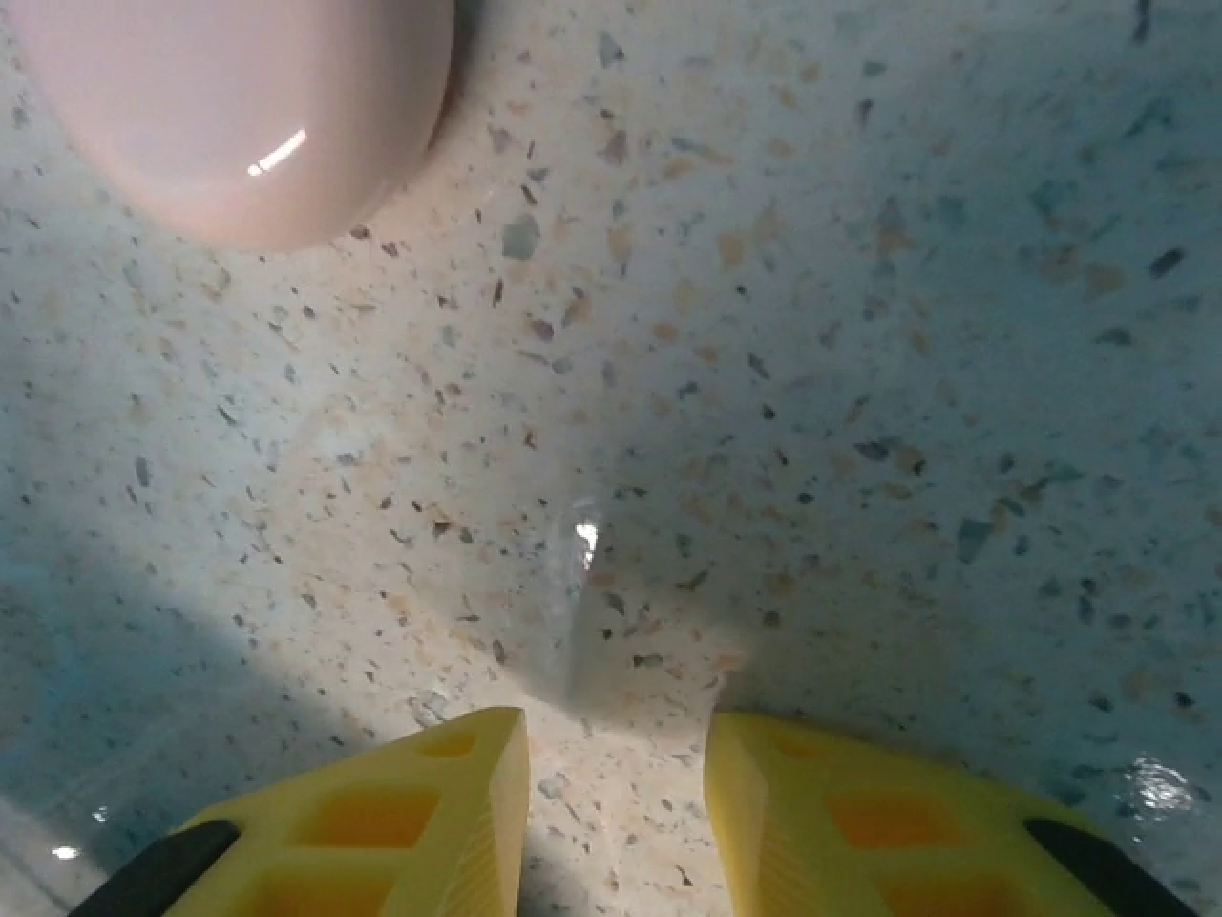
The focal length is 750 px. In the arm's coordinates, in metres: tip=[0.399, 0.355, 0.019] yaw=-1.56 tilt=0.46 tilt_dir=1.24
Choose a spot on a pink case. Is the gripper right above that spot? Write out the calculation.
Pink case: at (249, 115)
Going straight down, the gripper lands at: (634, 729)
Error right in the picture ≈ -0.027 m
Error up in the picture ≈ 0.071 m
Picture right, in the arm's axes = (cos(yaw), sin(yaw)) = (cos(-1.56), sin(-1.56)) = (0.011, -1.000)
Picture up, in the arm's axes = (-sin(yaw), cos(yaw)) = (1.000, 0.011)
Move = error right × picture right + error up × picture up = -0.027 × (0.011, -1.000) + 0.071 × (1.000, 0.011) = (0.071, 0.028) m
Goal = tip + move = (0.399, 0.355) + (0.071, 0.028) = (0.470, 0.383) m
Length of the move = √(0.071² + 0.028²) = 0.076 m
Lined up (within 0.02 m)? 0.076 ≥ 0.02, so no
